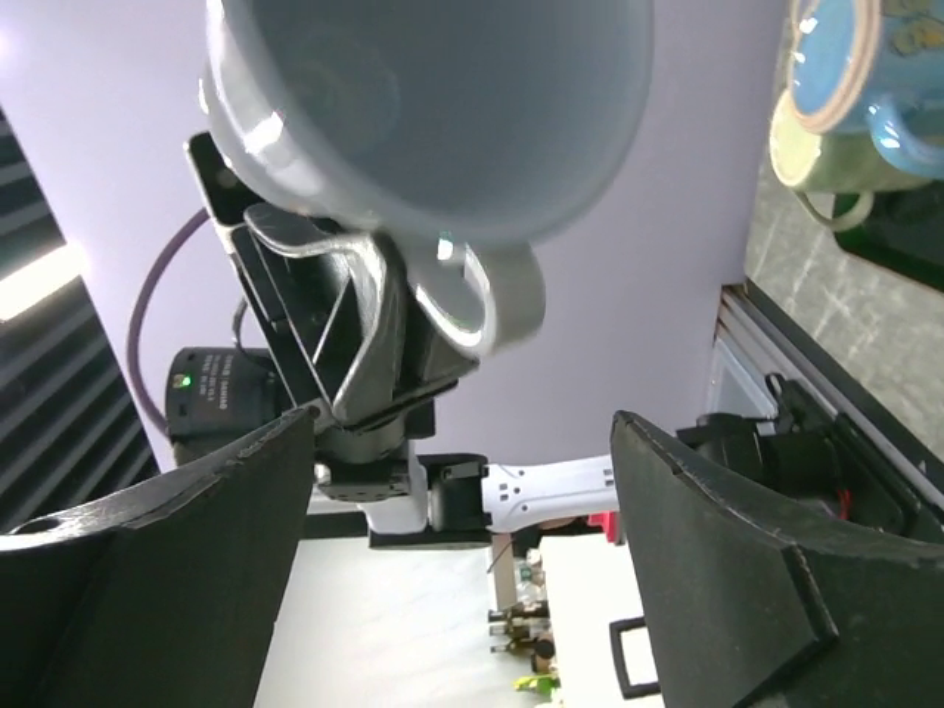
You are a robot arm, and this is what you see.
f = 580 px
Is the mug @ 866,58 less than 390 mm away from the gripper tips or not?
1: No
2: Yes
2: Yes
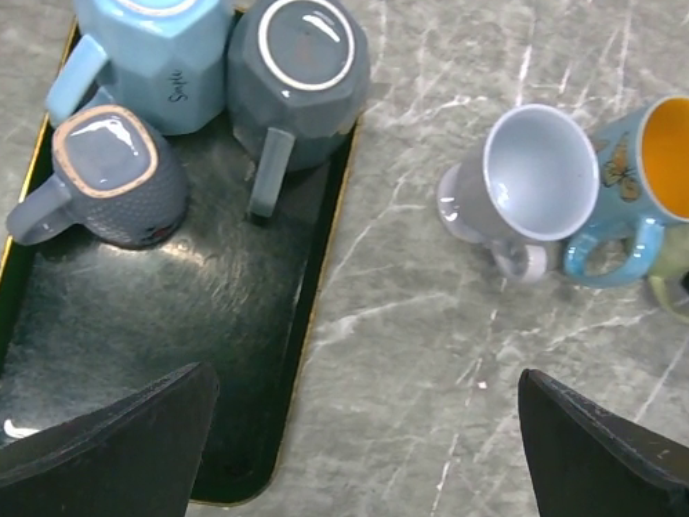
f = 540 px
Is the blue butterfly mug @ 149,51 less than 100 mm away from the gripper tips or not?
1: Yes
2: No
2: No
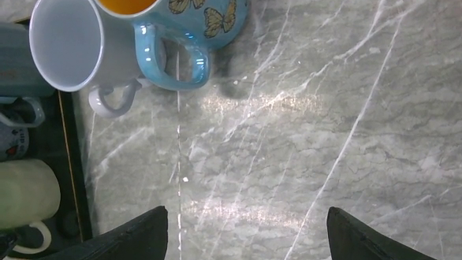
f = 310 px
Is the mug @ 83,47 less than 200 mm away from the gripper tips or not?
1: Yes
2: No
2: No
